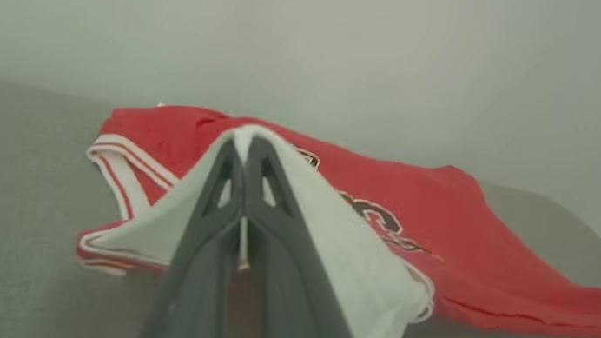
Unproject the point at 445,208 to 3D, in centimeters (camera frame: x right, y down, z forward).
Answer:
(17.0, 4.7, 53.0)

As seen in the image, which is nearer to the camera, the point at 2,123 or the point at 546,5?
the point at 2,123

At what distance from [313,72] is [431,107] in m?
0.22

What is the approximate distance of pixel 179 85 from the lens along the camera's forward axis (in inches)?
22.17

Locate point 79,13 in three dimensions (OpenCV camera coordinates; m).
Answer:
(-0.269, -0.191, 0.470)

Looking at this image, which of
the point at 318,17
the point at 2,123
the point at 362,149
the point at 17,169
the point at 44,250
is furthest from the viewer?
the point at 362,149

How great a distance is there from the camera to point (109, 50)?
0.51 metres

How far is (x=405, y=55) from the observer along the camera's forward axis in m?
0.64

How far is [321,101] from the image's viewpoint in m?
0.65

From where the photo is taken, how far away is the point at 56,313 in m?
0.22

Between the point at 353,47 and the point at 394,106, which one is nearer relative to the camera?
the point at 353,47

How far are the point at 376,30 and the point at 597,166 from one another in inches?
23.72

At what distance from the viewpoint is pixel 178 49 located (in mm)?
534

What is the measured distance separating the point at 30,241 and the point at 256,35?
0.40 metres

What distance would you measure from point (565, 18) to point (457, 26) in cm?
18.5

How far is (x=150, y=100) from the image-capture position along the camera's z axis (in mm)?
558

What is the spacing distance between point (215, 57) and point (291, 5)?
0.12m

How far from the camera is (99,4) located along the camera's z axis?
1.549 ft

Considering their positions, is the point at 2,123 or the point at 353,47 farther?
the point at 353,47

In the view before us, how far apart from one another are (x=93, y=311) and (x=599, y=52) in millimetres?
837

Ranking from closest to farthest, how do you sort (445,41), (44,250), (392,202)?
(44,250)
(392,202)
(445,41)

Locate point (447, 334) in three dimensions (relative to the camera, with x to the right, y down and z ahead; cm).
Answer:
(11.8, 13.4, 36.7)

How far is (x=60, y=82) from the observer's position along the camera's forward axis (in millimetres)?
510
